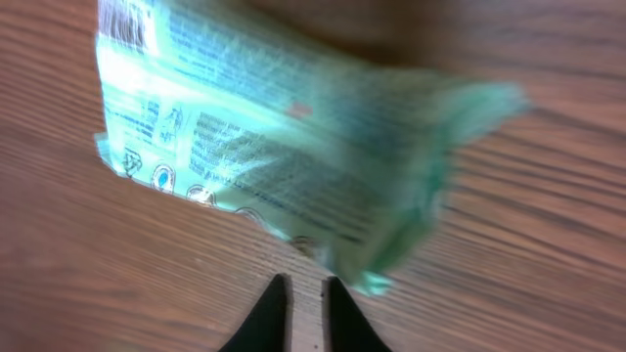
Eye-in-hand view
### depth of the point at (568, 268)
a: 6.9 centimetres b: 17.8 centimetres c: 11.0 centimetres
c: 11.0 centimetres

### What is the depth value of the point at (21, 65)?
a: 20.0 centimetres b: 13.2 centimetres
b: 13.2 centimetres

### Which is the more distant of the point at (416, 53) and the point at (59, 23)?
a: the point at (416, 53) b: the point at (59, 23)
b: the point at (59, 23)

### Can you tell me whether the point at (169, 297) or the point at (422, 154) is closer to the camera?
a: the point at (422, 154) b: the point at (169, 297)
a: the point at (422, 154)

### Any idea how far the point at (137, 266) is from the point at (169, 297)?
2.5 centimetres

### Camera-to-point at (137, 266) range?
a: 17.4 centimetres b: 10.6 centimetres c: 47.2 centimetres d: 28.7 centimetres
a: 17.4 centimetres

